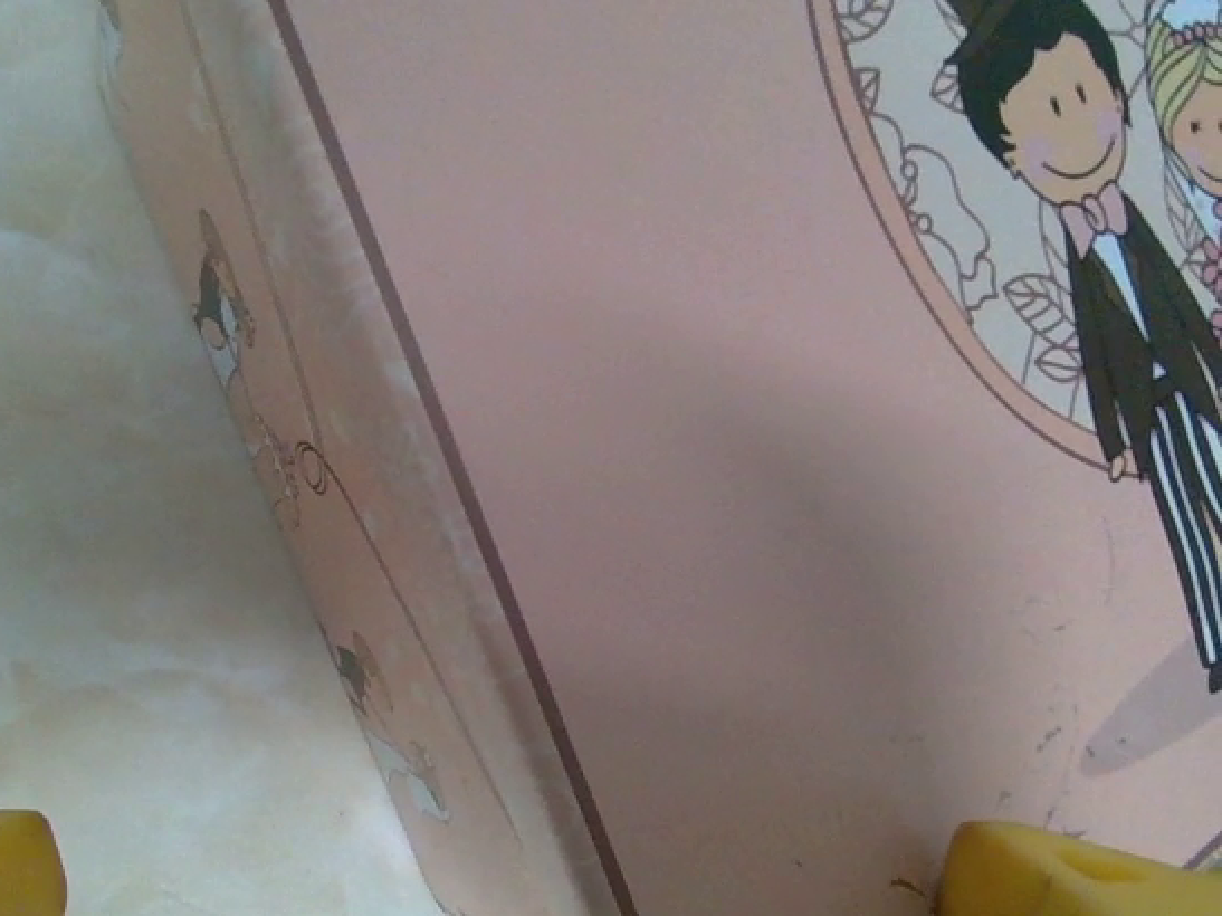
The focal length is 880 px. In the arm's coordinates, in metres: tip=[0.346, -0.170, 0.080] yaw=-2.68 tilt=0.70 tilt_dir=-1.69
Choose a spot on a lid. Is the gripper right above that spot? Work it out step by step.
Lid: pixel (731, 561)
Spot straight below the gripper: (499, 864)
Offset right in the picture ≈ 0.016 m
Offset up in the picture ≈ 0.032 m
Picture right, in the arm's axes = (cos(yaw), sin(yaw)) = (cos(-2.68), sin(-2.68)) = (-0.895, -0.445)
Picture up, in the arm's axes = (-sin(yaw), cos(yaw)) = (0.445, -0.895)
Move = offset right × picture right + offset up × picture up = 0.016 × (-0.895, -0.445) + 0.032 × (0.445, -0.895) = (0.000, -0.036) m
Target = tip + move = (0.346, -0.170) + (0.000, -0.036) = (0.346, -0.206) m
Distance to move = √(0.000² + (-0.036)²) = 0.036 m
Lined up (within 0.02 m)? 0.036 ≥ 0.02, so no
